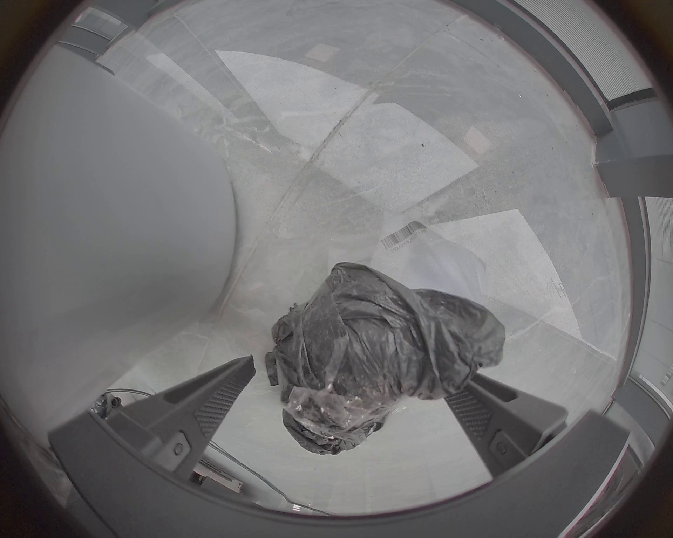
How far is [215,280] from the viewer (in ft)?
0.370
